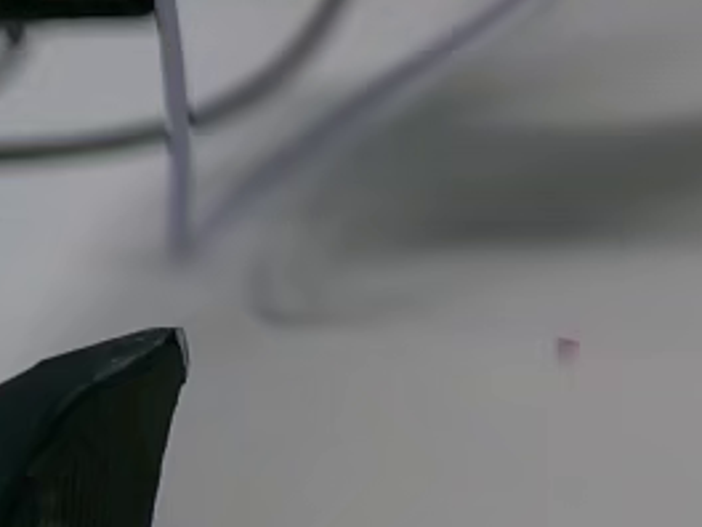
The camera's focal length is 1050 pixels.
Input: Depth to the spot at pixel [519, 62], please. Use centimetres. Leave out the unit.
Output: 31
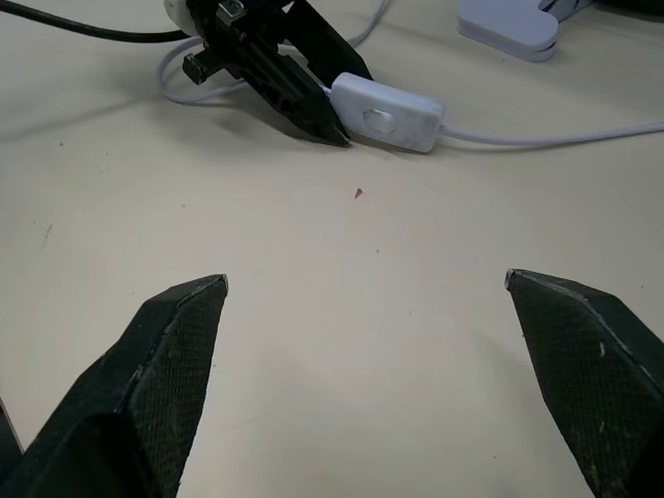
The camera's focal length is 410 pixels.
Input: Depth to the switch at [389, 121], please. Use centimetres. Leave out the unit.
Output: 22
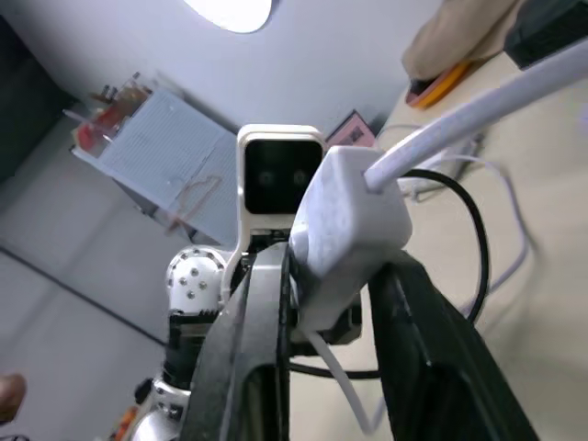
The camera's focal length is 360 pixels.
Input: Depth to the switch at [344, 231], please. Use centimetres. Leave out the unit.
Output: 7
